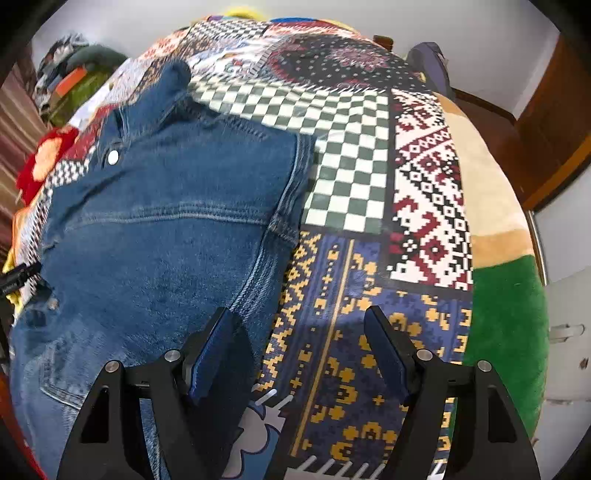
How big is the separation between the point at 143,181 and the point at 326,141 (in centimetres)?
19.0

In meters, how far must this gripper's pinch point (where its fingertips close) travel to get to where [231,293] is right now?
0.04

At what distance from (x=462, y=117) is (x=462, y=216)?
0.568ft

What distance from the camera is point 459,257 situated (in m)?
0.14

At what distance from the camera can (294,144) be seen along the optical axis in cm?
17.2

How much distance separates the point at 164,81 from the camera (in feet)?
0.59

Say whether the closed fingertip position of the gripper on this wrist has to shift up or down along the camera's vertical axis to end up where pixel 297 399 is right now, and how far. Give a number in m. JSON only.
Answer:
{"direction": "down", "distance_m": 0.050}

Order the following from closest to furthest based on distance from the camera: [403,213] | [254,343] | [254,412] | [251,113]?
[254,412] → [254,343] → [403,213] → [251,113]

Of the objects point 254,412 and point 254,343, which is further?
point 254,343

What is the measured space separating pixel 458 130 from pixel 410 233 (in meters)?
0.17

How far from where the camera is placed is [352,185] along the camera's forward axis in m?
0.18

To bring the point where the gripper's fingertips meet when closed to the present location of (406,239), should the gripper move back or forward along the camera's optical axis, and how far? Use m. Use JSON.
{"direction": "forward", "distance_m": 0.022}

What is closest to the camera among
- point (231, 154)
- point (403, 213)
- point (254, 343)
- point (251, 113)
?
point (254, 343)

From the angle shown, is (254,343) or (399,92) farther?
(399,92)

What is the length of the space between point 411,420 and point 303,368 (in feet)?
0.29

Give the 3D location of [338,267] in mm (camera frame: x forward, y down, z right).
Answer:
(155, 13, 28)

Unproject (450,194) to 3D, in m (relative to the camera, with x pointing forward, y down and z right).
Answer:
(0.156, -0.045, 0.128)

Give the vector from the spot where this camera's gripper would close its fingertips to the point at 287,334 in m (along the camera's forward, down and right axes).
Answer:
(0.006, 0.018, -0.008)

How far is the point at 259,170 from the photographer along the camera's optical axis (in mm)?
164

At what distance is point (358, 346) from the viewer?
12.7 centimetres

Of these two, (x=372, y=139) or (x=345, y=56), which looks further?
(x=345, y=56)

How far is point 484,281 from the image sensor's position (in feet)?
0.41

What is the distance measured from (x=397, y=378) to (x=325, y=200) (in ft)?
0.46

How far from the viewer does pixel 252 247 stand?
0.14 metres

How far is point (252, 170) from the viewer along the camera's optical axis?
166mm

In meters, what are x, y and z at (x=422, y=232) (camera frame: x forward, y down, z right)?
(0.150, -0.012, 0.093)

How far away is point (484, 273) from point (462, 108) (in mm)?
1643
